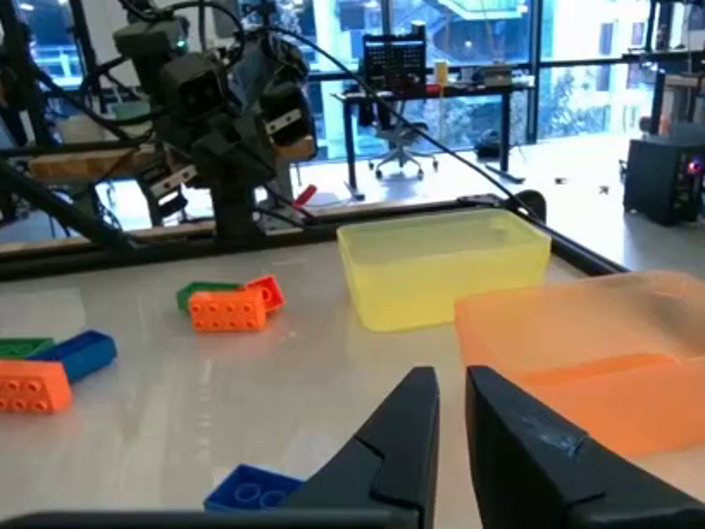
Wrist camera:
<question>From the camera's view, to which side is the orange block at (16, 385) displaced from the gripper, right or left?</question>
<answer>left</answer>
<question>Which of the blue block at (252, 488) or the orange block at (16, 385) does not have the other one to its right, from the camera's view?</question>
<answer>the blue block</answer>
